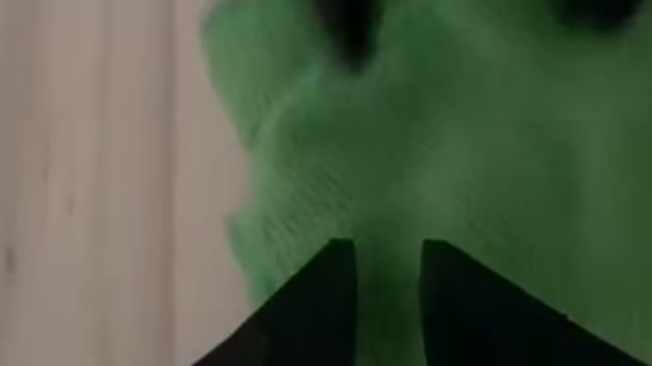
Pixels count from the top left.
the point at (483, 237) vs the point at (42, 117), which is further away the point at (42, 117)
how far is the point at (64, 270) from the point at (483, 237) in real life
(Unit: inches) A rough figure will do. roughly 6 inches
Would you say the point at (67, 168) sits under 4.9 inches away from the camera? nope
